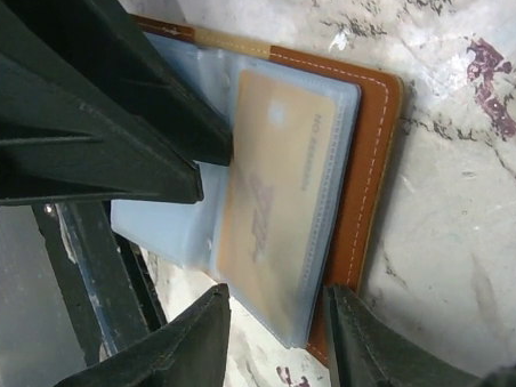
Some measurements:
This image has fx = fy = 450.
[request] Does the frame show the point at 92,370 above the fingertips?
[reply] No.
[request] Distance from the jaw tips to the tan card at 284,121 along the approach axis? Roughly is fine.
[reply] Approx. 4 cm.
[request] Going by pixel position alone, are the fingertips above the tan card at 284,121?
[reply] No.
